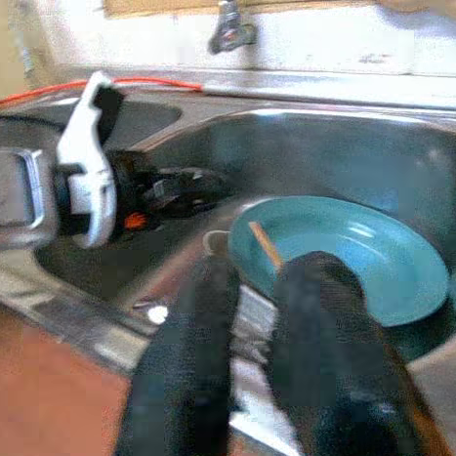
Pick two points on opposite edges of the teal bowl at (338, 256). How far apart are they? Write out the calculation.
Real span ≈ 23.2 cm
Endpoints: (230, 231), (447, 283)
Apparent span = √((447 − 230)² + (283 − 231)²) = 223 px
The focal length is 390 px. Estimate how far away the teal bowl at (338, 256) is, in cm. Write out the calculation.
Distance from the camera = focal length × real span ÷ apparent span = 390 × 23.2 ÷ 223 = 40.6 cm
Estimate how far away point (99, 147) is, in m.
0.269
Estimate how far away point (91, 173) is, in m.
0.258
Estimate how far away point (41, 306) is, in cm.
25.4
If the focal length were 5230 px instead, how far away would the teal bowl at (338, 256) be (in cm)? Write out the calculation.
Distance from the camera = focal length × real span ÷ apparent span = 5230 × 23.2 ÷ 223 = 544.1 cm
